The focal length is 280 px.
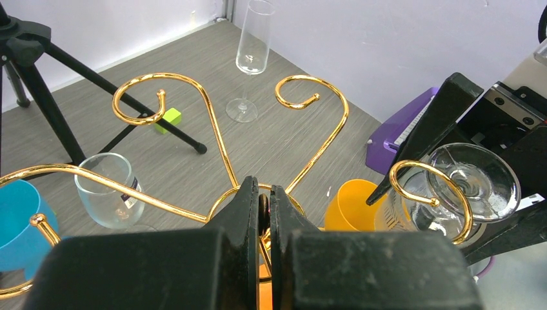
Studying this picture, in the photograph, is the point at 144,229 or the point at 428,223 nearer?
the point at 428,223

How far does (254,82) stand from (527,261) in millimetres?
718

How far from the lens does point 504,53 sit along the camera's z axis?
54.3cm

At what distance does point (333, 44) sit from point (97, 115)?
58.5 centimetres

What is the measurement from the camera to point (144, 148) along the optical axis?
1.741 feet

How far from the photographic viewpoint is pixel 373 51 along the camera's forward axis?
0.690 metres

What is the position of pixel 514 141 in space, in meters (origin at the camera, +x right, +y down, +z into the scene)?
(0.169, -0.010, 0.194)

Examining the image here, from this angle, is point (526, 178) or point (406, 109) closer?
point (526, 178)

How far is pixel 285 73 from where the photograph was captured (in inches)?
29.93

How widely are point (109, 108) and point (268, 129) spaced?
1.089 feet

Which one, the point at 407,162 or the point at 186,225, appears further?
the point at 186,225

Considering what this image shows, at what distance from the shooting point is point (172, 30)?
2.427 feet

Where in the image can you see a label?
[130,201]

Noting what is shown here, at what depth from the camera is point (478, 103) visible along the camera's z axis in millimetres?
198

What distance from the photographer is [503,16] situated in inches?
20.26

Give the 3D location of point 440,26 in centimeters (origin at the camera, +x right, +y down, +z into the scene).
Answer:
(35.0, -27.2, 57.9)

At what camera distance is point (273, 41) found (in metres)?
0.843

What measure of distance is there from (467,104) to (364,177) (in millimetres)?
444
